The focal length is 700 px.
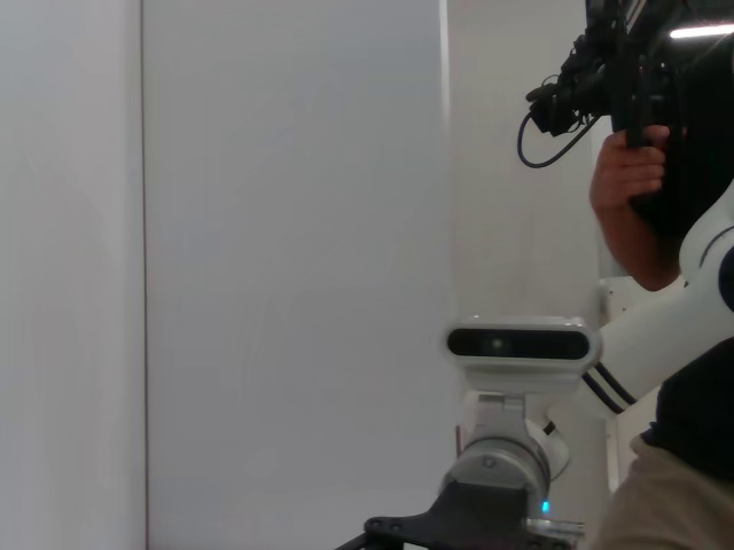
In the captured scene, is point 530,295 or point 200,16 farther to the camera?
point 530,295

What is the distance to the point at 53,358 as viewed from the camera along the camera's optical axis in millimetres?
675

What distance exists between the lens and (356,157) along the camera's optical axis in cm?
79.4

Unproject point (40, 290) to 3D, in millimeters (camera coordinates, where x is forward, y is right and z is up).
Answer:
(662, -299, -12)

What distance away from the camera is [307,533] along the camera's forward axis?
2.597 ft

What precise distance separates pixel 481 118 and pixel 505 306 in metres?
0.398

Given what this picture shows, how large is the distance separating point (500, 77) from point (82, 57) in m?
0.959

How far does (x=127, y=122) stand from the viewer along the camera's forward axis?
32.39 inches

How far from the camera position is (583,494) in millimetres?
1406

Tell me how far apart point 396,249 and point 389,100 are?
0.169m

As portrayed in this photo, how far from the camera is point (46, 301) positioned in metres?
0.669

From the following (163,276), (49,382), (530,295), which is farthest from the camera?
(530,295)

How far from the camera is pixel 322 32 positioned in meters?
0.810

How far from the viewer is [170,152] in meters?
0.838

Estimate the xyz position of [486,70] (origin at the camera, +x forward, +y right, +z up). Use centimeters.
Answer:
(147.8, 26.8, 43.8)

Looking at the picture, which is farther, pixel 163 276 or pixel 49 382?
pixel 163 276

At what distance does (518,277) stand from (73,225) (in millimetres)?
956

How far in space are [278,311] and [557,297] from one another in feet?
2.646

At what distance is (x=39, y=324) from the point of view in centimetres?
65.8

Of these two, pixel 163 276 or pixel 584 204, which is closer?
pixel 163 276

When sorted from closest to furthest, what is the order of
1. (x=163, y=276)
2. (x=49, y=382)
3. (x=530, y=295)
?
(x=49, y=382) → (x=163, y=276) → (x=530, y=295)

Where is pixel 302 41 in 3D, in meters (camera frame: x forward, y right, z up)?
(0.814, -0.066, 0.274)

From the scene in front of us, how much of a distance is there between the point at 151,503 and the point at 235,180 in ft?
1.292
